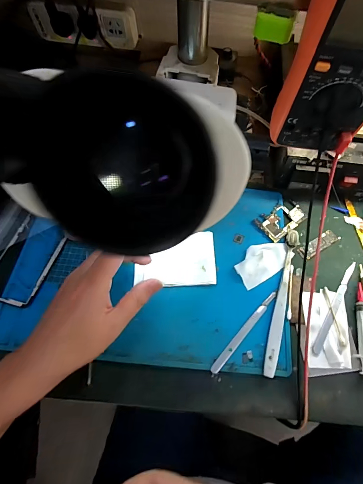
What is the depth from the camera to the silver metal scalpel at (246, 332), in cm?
34.3
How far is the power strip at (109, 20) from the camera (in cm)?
53.1
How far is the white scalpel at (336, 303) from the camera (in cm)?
36.4
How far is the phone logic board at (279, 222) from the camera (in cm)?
42.1
